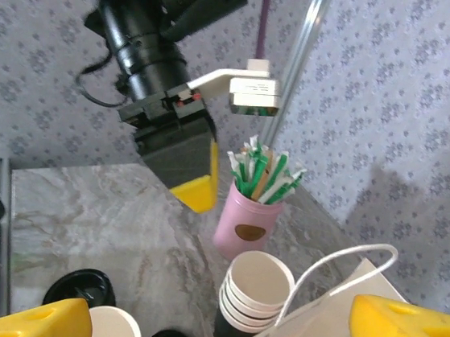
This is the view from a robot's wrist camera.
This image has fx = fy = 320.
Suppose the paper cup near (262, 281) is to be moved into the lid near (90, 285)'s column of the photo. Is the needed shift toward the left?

Yes

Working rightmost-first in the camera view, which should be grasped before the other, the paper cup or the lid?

The paper cup

